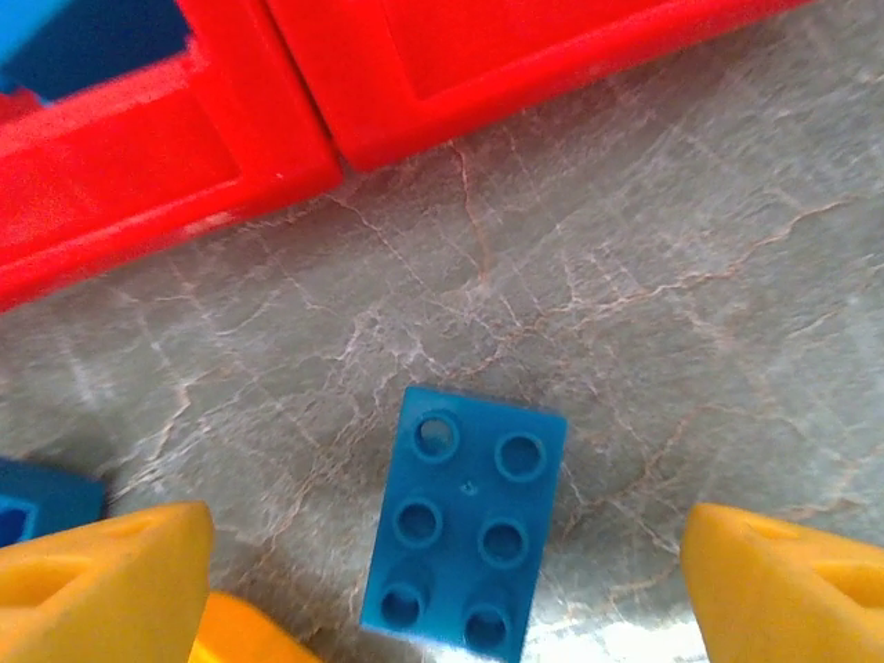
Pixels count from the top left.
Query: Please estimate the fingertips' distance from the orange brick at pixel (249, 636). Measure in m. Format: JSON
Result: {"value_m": 0.054}
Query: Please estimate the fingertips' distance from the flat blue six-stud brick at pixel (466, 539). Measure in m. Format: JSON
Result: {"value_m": 0.009}
